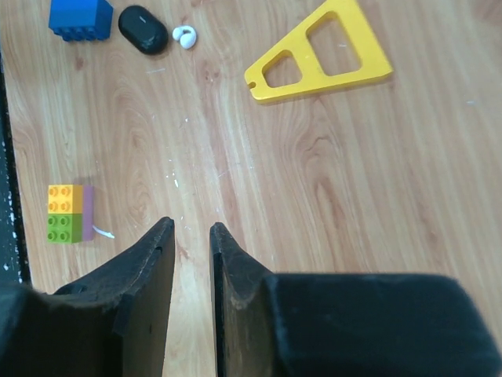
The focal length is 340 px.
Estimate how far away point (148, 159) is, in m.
0.382
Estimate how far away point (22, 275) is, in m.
0.423
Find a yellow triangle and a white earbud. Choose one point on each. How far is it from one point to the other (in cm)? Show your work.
Yellow triangle: pixel (311, 67), depth ≈ 32.5 cm
White earbud: pixel (183, 34), depth ≈ 36.6 cm
Difference in the image plane ≈ 13.5 cm
Depth difference = 36.6 − 32.5 = 4.1 cm
Distance = √(difference in the image plane² + depth difference²) = √(13.5² + 4.1²) = 14.1 cm
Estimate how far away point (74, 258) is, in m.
0.401
